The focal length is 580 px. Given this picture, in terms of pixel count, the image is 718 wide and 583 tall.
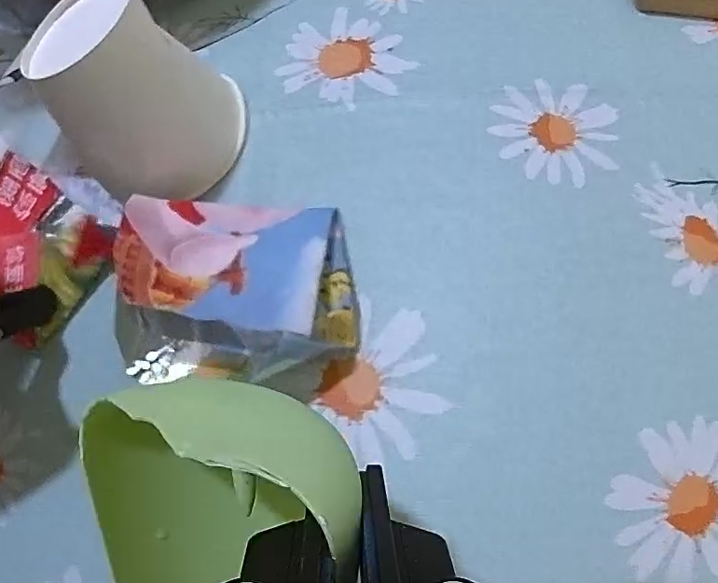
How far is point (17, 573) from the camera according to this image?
0.671 feet

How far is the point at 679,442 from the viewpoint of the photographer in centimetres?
17.4

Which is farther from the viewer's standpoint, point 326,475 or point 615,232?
point 615,232

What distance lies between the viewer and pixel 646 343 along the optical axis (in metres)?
0.19

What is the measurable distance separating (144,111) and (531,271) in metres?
0.16

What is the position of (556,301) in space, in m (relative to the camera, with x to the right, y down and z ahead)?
(0.071, 0.003, 0.200)

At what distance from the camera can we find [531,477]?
181 millimetres

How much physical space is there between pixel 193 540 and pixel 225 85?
0.635 feet

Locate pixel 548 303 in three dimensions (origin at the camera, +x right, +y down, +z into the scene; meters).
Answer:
(0.069, 0.004, 0.200)

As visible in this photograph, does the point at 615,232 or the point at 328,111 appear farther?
the point at 328,111

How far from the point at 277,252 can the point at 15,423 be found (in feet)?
0.50

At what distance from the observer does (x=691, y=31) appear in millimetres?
228

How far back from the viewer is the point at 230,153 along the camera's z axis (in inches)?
9.60

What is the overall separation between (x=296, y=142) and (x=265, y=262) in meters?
0.07

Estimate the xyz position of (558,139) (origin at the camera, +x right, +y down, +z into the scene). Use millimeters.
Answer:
(82, -64, 222)

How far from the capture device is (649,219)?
20.3 cm

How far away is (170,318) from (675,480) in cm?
18.9

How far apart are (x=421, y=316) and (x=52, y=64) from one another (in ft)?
0.54

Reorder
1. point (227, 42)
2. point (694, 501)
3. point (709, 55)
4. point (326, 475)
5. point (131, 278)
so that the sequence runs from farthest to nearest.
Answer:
point (227, 42)
point (709, 55)
point (131, 278)
point (694, 501)
point (326, 475)

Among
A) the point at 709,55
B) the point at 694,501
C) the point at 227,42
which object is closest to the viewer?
the point at 694,501

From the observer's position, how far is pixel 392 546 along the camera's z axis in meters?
0.09

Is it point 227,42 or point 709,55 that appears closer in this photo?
point 709,55

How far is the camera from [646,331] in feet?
0.62
